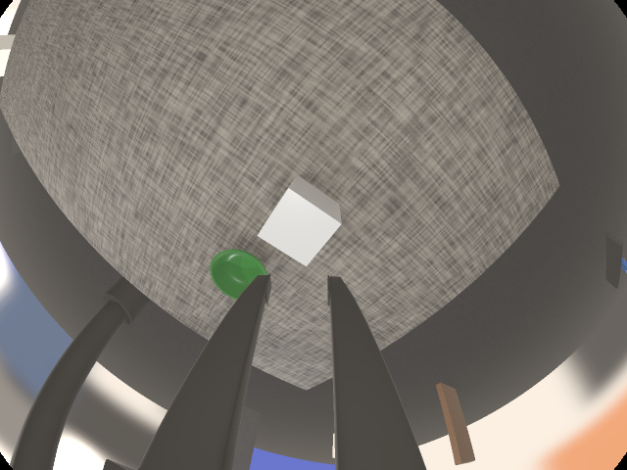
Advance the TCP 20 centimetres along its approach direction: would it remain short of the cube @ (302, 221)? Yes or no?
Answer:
No
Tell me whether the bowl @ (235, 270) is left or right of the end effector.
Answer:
left
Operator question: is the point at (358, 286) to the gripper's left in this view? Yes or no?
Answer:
No
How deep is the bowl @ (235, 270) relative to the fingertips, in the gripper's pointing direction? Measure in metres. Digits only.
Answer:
0.136
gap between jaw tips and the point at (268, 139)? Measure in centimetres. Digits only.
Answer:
16.5
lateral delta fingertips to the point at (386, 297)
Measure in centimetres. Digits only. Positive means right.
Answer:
10.8
